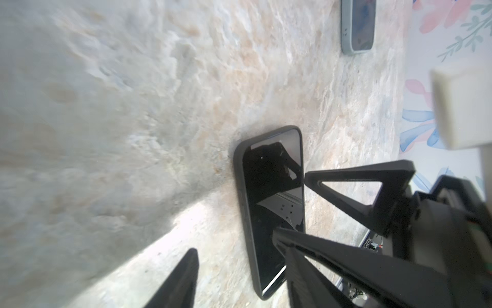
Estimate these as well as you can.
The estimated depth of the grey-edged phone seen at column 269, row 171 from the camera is 14.4 centimetres.
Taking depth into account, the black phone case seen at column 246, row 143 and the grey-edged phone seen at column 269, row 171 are 3.2 centimetres apart.
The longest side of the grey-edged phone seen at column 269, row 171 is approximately 15.1 centimetres.
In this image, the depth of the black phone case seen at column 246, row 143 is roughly 12.9 centimetres.
